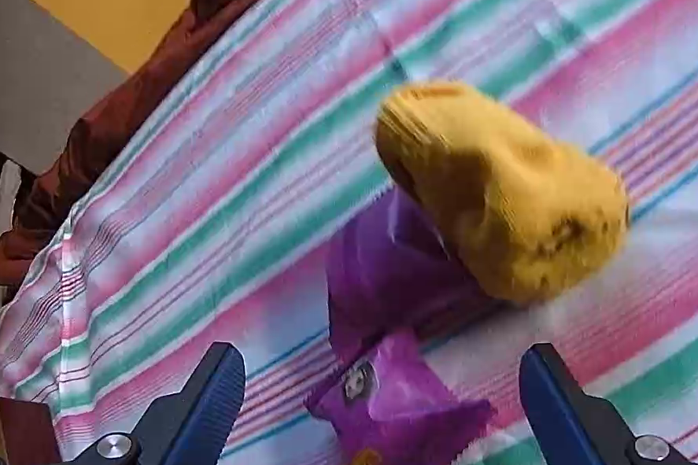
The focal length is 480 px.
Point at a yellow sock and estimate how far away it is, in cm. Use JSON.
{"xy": [527, 210], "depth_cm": 12.4}
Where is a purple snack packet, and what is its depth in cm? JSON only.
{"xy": [400, 426], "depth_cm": 14.4}
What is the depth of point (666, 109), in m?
0.156
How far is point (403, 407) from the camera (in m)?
0.148
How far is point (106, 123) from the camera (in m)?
0.393
